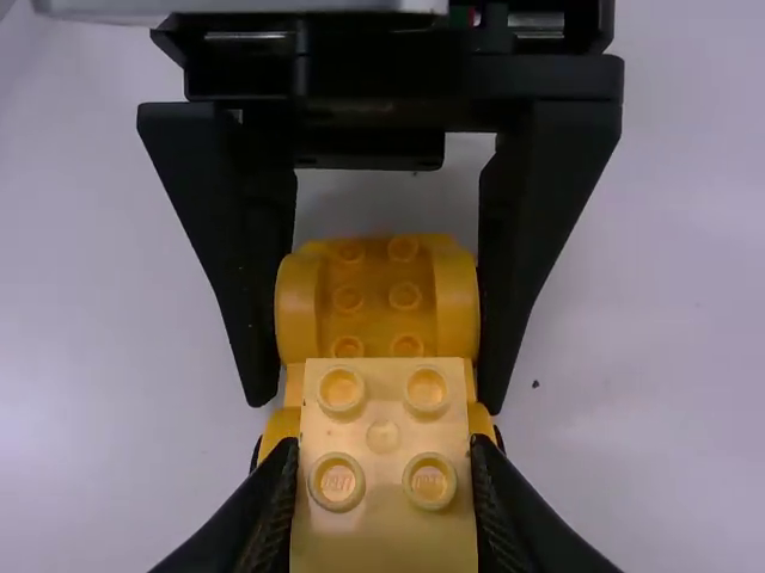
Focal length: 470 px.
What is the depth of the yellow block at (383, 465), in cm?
8.3
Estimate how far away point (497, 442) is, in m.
0.113
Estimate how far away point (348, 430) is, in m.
0.087
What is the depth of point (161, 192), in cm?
18.6
